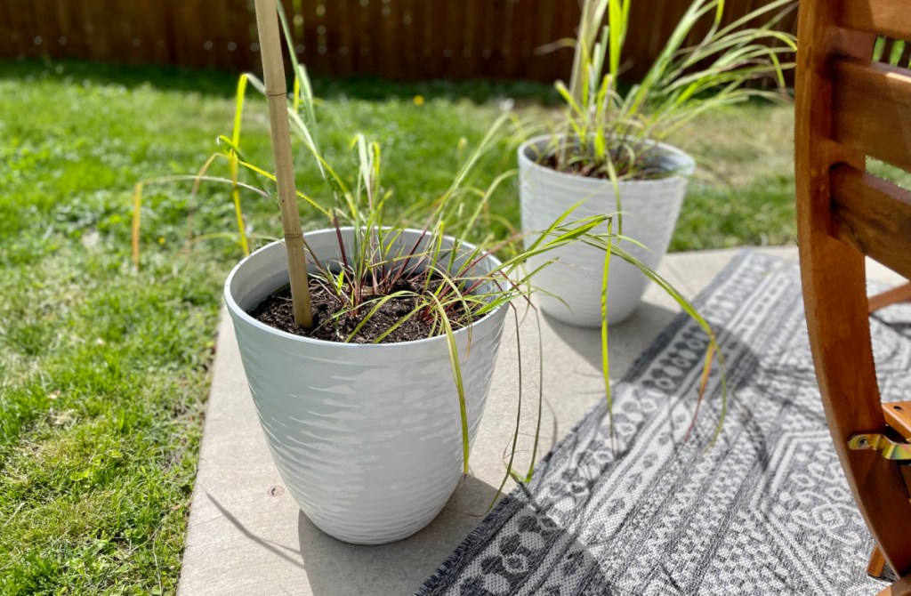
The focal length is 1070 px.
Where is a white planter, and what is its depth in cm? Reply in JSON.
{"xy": [358, 409], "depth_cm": 136.3}
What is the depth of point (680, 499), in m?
1.71
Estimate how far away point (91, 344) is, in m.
1.97
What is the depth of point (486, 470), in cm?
173.5
